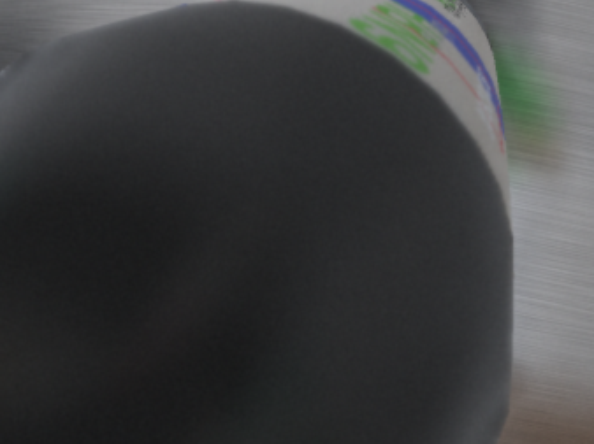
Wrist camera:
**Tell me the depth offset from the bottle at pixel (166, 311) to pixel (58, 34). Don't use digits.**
thirteen centimetres

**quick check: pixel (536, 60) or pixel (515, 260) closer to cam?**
pixel (536, 60)

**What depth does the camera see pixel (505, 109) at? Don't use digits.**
eleven centimetres

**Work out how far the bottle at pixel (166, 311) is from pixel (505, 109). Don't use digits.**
twelve centimetres

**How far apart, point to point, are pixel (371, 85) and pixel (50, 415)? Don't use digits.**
two centimetres

